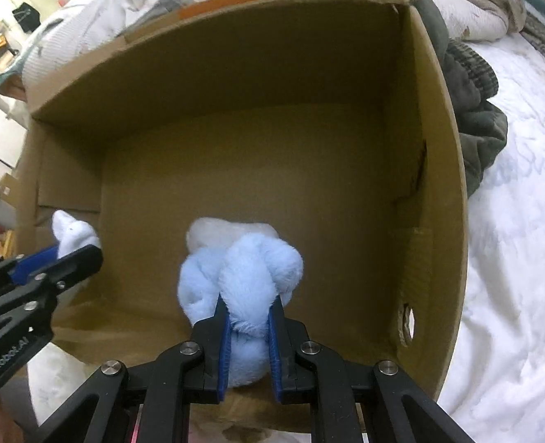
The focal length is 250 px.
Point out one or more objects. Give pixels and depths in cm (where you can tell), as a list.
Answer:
- fluffy light-blue plush (247, 275): 10.4 cm
- white sheet (518, 239)

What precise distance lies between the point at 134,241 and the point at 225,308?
151 mm

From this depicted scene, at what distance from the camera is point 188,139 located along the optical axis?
0.657 ft

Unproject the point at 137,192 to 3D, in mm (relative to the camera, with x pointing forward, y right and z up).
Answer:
(209, -124, 29)

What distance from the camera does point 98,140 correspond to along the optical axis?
210 millimetres

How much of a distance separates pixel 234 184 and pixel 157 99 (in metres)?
0.09

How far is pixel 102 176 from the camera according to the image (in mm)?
221

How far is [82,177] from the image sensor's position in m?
0.20

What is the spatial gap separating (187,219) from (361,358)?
0.536 feet

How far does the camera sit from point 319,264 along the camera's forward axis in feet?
0.55

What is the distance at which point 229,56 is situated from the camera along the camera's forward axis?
120 millimetres

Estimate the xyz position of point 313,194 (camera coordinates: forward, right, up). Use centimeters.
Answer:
(17.4, 2.8, 1.9)

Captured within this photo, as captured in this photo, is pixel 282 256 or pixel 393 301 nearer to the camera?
pixel 282 256

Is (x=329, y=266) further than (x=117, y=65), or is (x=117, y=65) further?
(x=329, y=266)

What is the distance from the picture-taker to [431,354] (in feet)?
0.26

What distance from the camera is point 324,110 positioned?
17.6 centimetres

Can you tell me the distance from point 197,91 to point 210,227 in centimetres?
9.8

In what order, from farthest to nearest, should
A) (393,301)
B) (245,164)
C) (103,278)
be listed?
(103,278), (245,164), (393,301)
